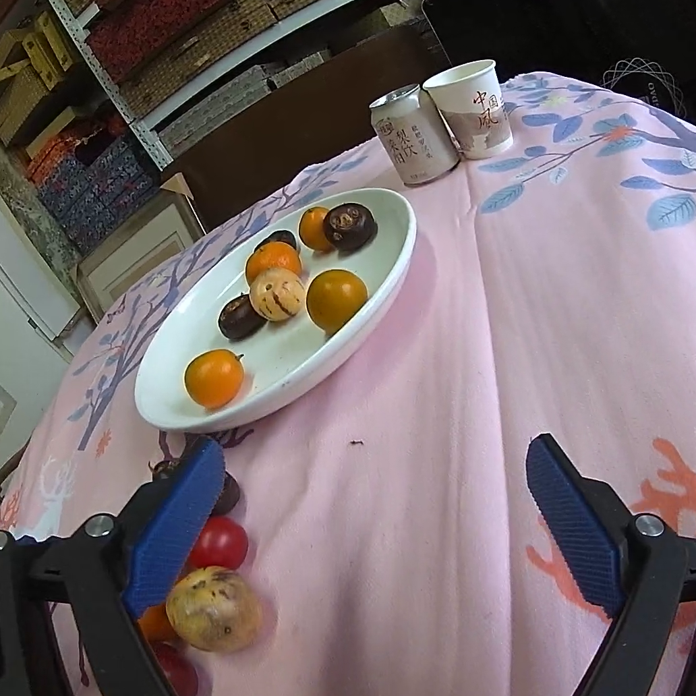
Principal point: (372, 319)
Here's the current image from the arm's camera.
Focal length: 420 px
Report x, y, z in centimetres for the paper cup, relative to the camera, with axes x right, y forward, z up.
(7.8, 31.7, 20.4)
